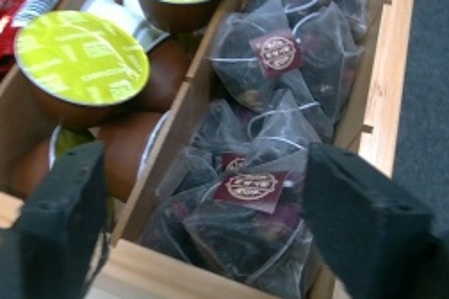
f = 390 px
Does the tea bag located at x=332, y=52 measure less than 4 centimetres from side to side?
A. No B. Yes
B
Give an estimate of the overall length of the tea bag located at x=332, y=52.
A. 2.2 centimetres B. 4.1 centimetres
B
